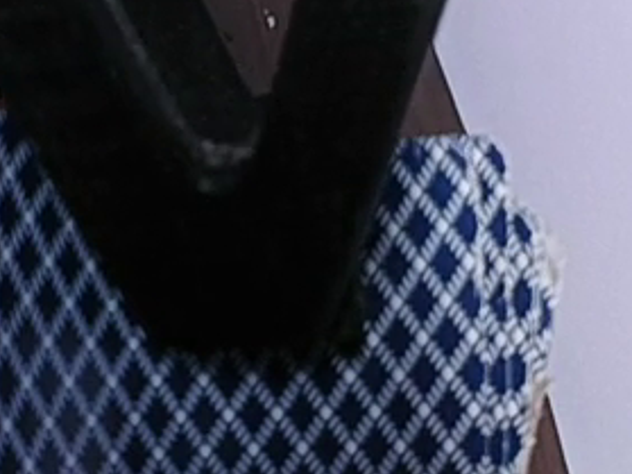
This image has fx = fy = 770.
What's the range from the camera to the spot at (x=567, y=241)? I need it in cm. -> 52.3 cm
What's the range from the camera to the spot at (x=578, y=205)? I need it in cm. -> 51.6 cm
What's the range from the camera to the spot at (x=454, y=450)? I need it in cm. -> 6.2 cm
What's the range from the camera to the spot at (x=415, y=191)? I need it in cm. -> 6.2 cm
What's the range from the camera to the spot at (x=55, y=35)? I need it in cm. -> 5.0 cm
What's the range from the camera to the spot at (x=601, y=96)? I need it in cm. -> 49.8 cm
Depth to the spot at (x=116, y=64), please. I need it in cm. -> 5.1 cm
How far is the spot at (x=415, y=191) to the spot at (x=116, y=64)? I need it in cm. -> 2.5 cm
